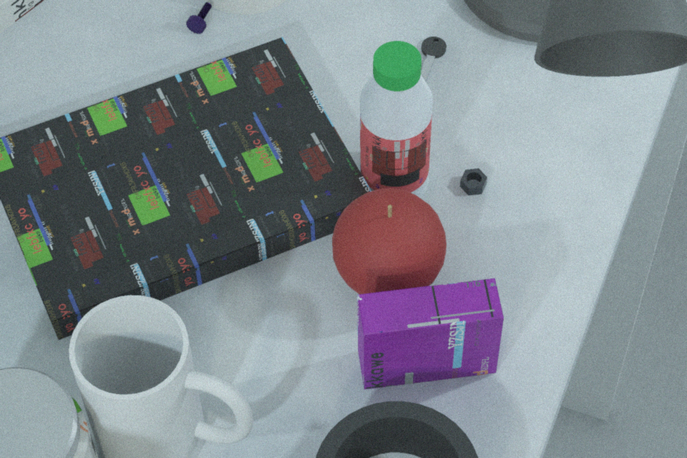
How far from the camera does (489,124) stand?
1106 millimetres

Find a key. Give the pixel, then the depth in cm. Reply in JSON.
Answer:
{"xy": [431, 53], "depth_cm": 113.8}

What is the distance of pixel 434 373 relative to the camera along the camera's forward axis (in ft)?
3.23

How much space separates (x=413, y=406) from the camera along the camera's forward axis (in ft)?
3.05

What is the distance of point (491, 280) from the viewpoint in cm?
95.2

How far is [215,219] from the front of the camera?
1037 mm

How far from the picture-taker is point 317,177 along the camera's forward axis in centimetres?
105.4

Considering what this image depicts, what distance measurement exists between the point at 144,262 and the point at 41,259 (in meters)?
0.07

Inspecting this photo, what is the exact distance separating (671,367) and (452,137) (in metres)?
0.98

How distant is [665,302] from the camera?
204.1 centimetres

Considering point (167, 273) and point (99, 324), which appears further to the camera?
point (167, 273)

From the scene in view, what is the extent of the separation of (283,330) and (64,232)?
0.16m

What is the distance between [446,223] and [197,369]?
19.6cm

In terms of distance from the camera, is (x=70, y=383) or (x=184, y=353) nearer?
(x=184, y=353)

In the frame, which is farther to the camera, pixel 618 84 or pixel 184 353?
pixel 618 84

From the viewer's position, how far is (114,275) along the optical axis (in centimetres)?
101.3

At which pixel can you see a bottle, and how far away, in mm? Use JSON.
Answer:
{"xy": [396, 121], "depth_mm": 990}

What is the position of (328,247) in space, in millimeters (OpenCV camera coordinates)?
(-10, 13, 1050)

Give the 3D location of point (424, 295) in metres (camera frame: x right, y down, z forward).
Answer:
(0.048, 0.040, 0.947)
